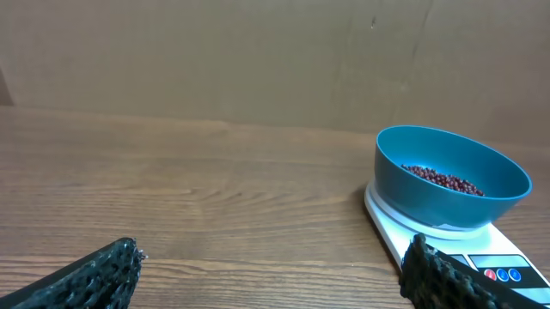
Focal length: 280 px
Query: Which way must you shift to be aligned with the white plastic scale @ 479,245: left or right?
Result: Looks like right.
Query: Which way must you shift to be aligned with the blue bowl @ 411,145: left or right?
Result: Looks like right.
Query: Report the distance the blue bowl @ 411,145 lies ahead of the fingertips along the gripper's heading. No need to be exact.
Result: About 31 cm, forward only.
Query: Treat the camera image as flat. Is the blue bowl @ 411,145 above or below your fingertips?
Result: In the camera image, the blue bowl @ 411,145 is above the fingertips.
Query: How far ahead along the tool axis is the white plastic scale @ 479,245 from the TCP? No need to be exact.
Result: Looks like 17 cm.
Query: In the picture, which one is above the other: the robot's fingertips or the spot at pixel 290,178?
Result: The spot at pixel 290,178 appears above the robot's fingertips in the picture.
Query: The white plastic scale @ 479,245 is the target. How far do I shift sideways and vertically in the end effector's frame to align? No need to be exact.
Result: Move the gripper 24 cm right and 16 cm down.
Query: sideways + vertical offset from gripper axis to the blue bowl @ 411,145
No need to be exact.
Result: To line the gripper up with the blue bowl @ 411,145 in its own frame, it should move 20 cm right and 10 cm down.
